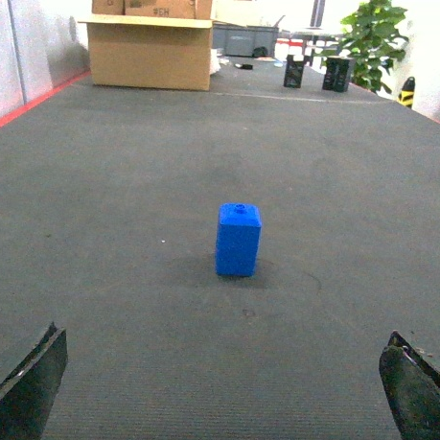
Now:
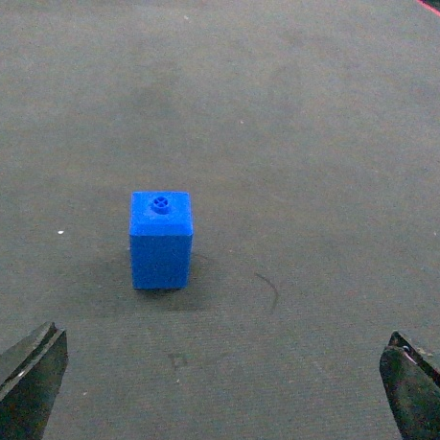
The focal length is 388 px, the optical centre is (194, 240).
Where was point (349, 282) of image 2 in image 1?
[376, 282]
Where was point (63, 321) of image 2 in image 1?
[168, 287]
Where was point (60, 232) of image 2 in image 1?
[163, 241]
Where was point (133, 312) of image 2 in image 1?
[216, 285]
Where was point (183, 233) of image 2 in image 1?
[255, 225]
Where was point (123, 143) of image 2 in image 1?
[203, 197]
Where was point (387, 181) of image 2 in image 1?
[408, 228]
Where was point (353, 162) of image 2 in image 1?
[379, 216]
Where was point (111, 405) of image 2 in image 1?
[204, 331]
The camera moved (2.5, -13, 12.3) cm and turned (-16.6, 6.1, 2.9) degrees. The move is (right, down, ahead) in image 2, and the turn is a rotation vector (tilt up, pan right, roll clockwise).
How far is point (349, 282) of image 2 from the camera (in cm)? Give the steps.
Same point in image 1: (376, 282)
Lens distortion: small
Without the rotation = (376, 282) rotated by (16.6, -6.1, -2.9) degrees = (329, 161)
Disparity in y = 161 - 282 = -121 px
Pixels from centre = 161 - 240 = -79 px
Depth = (focal length · move down - pixels from centre · move ahead) / disparity = (388 · (-13) - (-79) · 12.3) / (-121) = (-5044 - (-971.7)) / (-121) = -4072.3 / (-121) = 33.7 cm
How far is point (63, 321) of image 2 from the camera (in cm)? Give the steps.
Same point in image 1: (168, 287)
Lens distortion: small
Without the rotation = (168, 287) rotated by (16.6, -6.1, -2.9) degrees = (125, 176)
Disparity in y = 176 - 321 = -145 px
Pixels from centre = 176 - 240 = -64 px
Depth = (focal length · move down - pixels from centre · move ahead) / disparity = (388 · (-13) - (-64) · 12.3) / (-145) = (-5044 - (-787.2)) / (-145) = -4256.8 / (-145) = 29.4 cm
